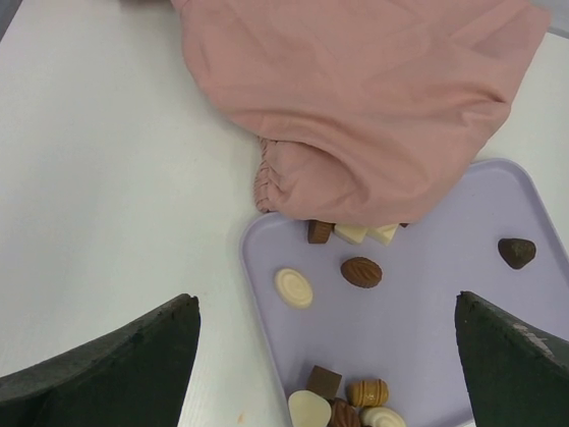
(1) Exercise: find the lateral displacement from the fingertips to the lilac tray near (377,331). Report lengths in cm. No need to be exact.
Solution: Close to 4 cm right.
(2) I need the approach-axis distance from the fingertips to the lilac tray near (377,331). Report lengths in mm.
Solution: That'd be 103 mm.
